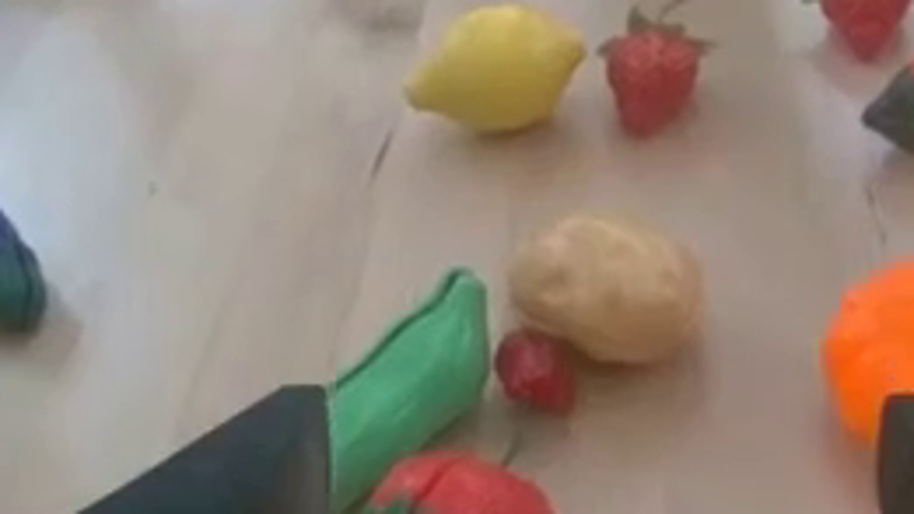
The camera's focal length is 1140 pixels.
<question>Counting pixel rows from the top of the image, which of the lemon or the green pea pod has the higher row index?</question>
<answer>The green pea pod.</answer>
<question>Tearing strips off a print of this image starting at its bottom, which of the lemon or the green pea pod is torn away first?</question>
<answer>The green pea pod.</answer>
